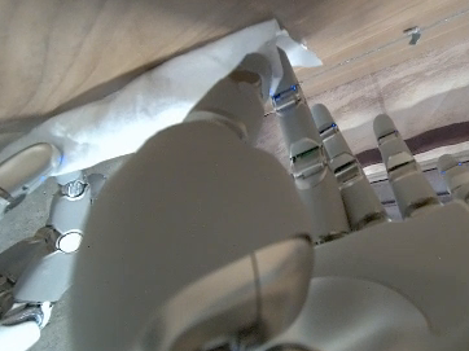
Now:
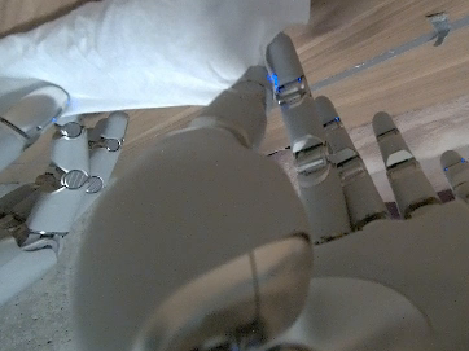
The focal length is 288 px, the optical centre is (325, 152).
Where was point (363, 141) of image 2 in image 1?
[347, 98]
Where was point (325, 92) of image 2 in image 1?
[320, 77]
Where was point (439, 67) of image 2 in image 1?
[413, 44]
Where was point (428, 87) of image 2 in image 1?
[403, 54]
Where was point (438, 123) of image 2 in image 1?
[412, 76]
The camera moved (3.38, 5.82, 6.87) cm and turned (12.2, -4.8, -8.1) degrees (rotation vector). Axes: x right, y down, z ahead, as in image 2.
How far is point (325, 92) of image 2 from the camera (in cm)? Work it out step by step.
Match in image 1: (320, 77)
Lens distortion: small, but non-square pixels can throw off triangulation
Depth ~ 34.4 cm
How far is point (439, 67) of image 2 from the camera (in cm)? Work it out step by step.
Match in image 1: (413, 44)
Lens distortion: small, but non-square pixels can throw off triangulation
Depth ~ 32.8 cm
